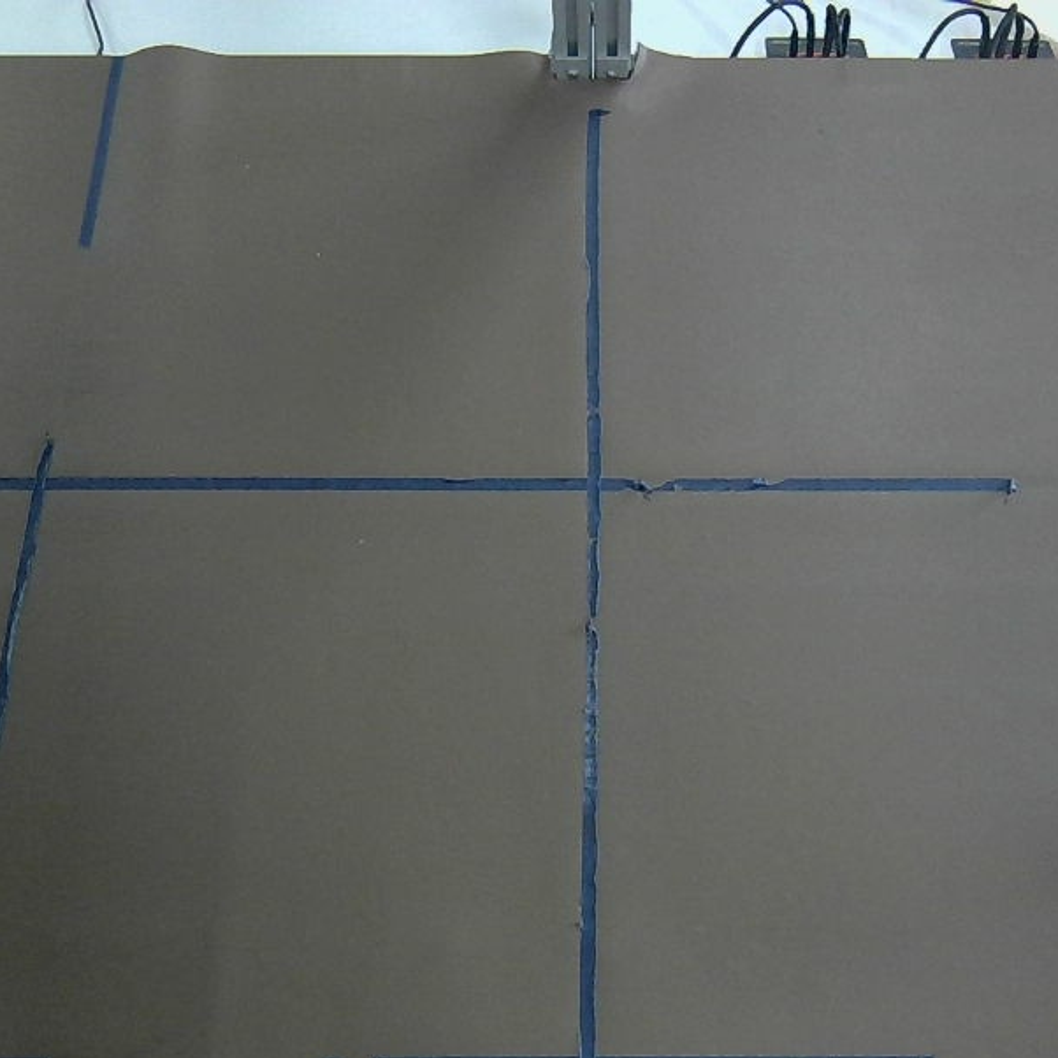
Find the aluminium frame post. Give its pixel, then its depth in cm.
(589, 39), 99.1 cm
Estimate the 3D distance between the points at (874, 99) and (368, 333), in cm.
46.8
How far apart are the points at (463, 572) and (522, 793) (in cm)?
16.6
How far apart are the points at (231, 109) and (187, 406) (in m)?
0.284
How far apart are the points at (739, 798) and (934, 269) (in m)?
0.459
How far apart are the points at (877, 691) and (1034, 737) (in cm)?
10.8
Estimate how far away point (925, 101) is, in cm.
102.7
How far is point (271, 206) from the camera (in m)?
0.981
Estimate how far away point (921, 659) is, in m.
0.852
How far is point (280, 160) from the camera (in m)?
0.995
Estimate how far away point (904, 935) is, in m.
0.788
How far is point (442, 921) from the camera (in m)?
0.787
